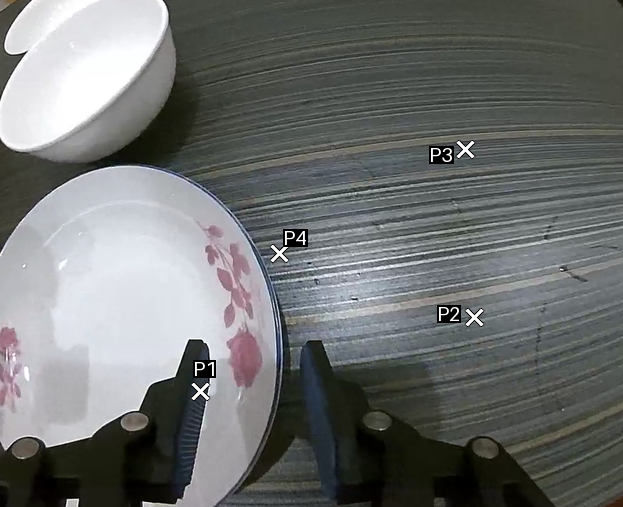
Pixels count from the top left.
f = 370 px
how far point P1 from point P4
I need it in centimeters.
It's about 7.5 cm.
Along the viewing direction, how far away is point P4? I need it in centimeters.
Depth: 15.8 cm.
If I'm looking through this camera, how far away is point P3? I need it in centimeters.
The camera is 16.4 cm from point P3.
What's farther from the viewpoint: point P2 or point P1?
Point P2 is further.
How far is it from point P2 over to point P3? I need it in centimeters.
About 7.8 cm.
